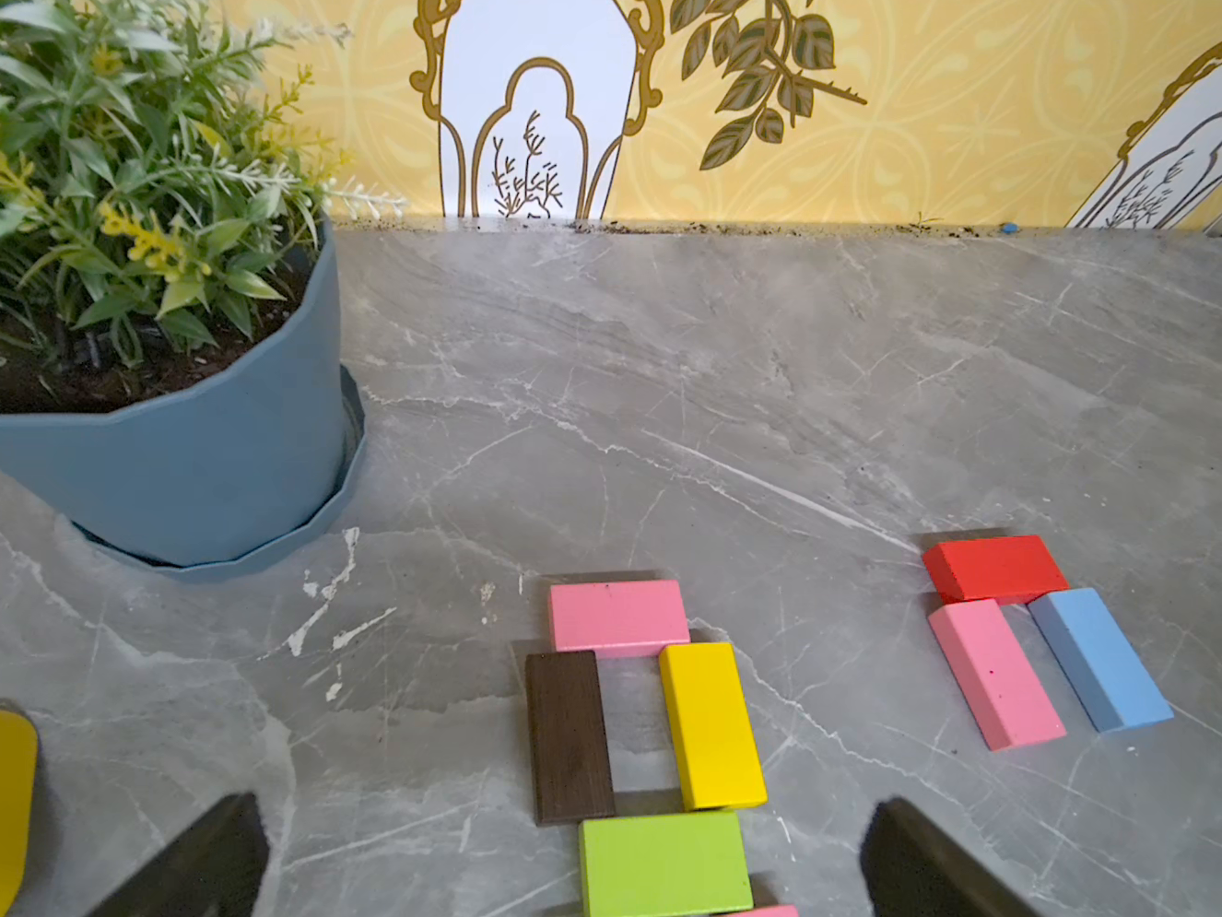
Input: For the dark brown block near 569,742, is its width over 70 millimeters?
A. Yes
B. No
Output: B
